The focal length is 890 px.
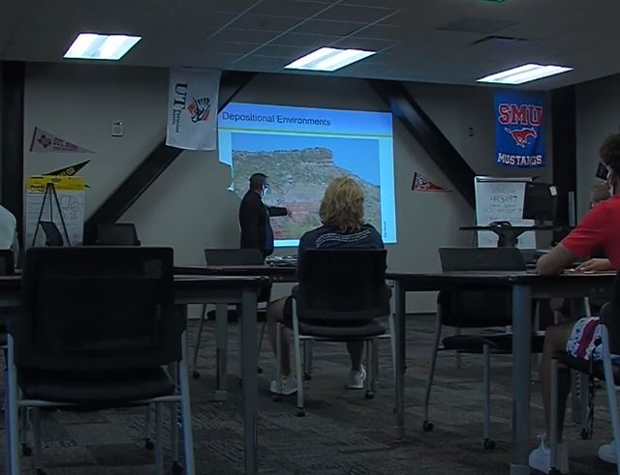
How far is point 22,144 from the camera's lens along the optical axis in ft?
30.0

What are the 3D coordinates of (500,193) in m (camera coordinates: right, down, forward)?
(2.31, -0.53, 10.81)

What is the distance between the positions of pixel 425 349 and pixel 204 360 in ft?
5.94

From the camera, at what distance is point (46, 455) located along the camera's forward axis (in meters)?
3.31

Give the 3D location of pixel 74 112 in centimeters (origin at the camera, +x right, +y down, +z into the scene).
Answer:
(-250, -132, 942)

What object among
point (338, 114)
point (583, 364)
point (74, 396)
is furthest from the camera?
point (338, 114)

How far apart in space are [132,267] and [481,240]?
28.9ft

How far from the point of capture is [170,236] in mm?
9781

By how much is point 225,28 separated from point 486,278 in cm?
546

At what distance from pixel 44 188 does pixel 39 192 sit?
65 mm

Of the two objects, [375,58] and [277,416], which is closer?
[277,416]

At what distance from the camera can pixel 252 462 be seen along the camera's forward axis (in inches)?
103

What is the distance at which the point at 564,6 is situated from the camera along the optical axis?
281 inches

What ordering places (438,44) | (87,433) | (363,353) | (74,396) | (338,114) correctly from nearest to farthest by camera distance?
(74,396) → (87,433) → (363,353) → (438,44) → (338,114)

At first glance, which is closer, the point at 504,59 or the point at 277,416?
the point at 277,416

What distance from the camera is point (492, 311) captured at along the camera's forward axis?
4.22 m

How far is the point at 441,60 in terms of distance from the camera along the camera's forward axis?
30.3 feet

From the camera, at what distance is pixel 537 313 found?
423 centimetres

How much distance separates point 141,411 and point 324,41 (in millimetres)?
4948

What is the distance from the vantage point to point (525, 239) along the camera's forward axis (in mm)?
11008

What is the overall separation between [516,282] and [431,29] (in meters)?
5.53

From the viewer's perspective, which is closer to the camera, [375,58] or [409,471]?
[409,471]

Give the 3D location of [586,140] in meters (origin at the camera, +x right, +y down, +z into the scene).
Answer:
(3.53, -1.24, 11.36)
